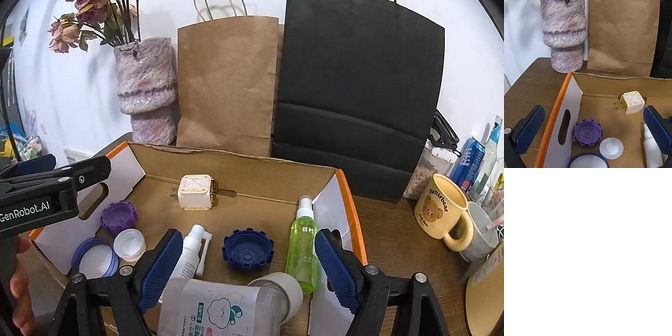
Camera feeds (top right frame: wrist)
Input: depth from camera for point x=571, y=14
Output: 23.8 centimeters.
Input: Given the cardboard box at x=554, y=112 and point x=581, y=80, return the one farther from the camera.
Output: Looks like point x=581, y=80.
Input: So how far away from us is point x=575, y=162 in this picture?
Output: Estimated at 16.7 centimeters.
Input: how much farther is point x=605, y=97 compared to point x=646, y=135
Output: About 9.8 centimeters further away.
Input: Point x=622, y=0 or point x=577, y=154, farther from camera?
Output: The more distant is point x=622, y=0.
